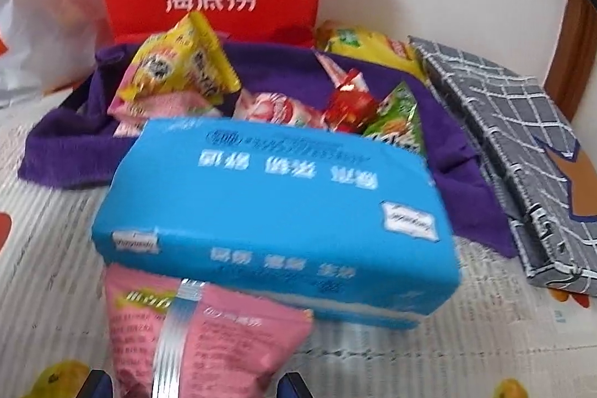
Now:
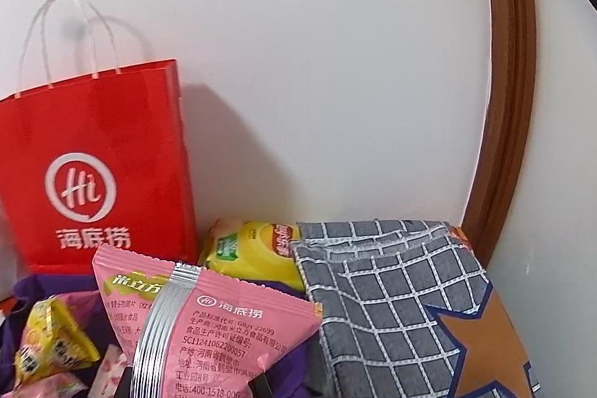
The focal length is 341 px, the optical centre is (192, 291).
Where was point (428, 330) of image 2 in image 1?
[539, 153]
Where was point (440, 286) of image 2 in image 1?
[541, 124]
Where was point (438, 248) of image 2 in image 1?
[534, 93]
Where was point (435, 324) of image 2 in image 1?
[542, 152]
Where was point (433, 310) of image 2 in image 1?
[538, 140]
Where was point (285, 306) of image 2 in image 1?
moved
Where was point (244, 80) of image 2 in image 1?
out of view
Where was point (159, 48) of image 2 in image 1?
out of view
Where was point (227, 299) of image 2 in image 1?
moved
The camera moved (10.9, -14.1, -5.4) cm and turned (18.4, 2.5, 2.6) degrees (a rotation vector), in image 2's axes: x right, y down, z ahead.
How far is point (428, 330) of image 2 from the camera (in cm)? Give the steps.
In image 1: (539, 153)
Lens distortion: too large to triangulate
Depth by eye: about 31.1 cm
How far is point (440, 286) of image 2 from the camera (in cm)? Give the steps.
In image 1: (541, 124)
Lens distortion: too large to triangulate
Depth by eye: about 33.3 cm
